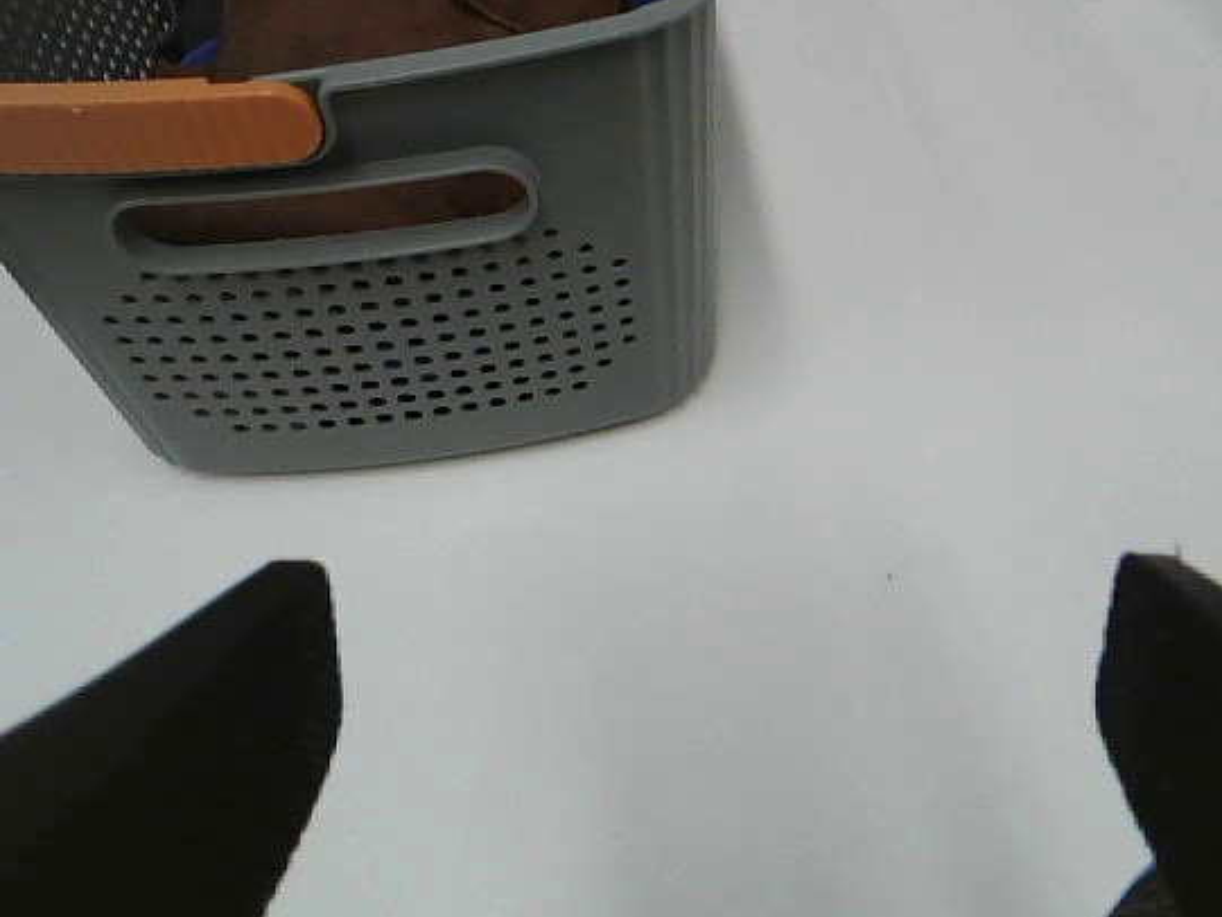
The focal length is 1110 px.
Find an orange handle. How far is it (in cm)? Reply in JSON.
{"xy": [86, 127], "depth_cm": 28.4}
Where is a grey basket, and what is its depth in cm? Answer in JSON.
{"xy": [550, 319], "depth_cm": 38.3}
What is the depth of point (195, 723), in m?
0.090
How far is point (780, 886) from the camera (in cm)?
33.4
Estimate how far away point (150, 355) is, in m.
0.368
